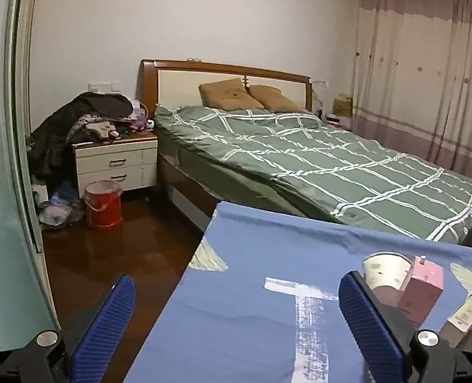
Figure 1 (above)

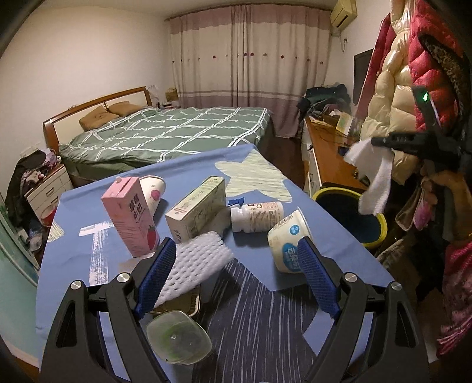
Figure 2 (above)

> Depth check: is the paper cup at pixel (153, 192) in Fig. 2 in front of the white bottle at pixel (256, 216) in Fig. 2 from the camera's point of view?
no
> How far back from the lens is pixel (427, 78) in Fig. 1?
2.57 m
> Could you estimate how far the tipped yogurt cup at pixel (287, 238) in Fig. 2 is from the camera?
0.20 m
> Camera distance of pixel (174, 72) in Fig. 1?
2.21 m
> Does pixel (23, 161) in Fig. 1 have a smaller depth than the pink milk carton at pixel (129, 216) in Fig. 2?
no
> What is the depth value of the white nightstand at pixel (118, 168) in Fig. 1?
1.87 m
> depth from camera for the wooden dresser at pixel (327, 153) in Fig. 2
1.03 m
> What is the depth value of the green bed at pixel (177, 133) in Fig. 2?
1.36 m
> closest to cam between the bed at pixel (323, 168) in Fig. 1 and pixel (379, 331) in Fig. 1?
pixel (379, 331) in Fig. 1
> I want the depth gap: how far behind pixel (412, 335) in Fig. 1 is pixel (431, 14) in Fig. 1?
2.24 m
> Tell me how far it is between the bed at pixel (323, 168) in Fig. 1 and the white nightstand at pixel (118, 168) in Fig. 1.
1.29 m
